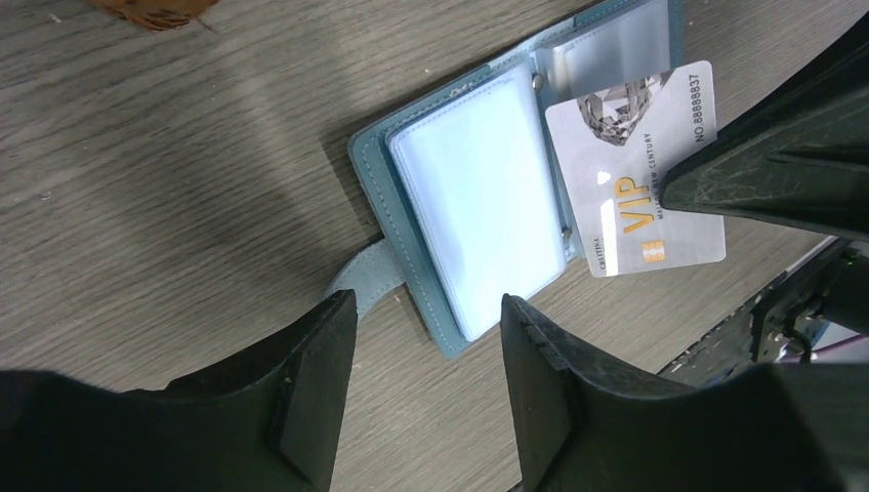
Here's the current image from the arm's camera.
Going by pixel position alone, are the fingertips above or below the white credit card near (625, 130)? below
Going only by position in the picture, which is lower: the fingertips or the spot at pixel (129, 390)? the spot at pixel (129, 390)
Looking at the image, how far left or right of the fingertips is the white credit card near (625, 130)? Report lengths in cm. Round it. 7 cm right
